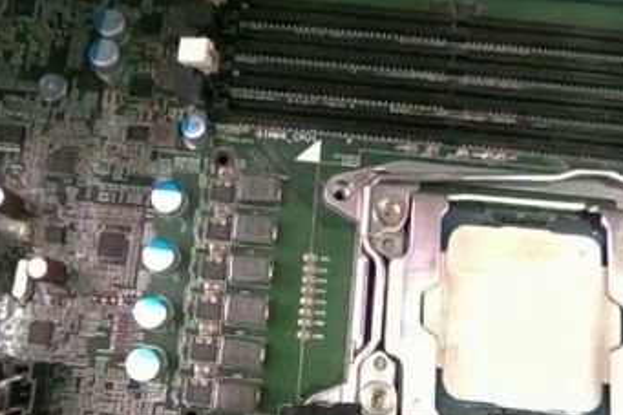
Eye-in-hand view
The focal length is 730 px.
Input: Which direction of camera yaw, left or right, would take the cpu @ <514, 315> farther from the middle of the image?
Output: Left
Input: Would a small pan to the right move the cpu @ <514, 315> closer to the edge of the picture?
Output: No
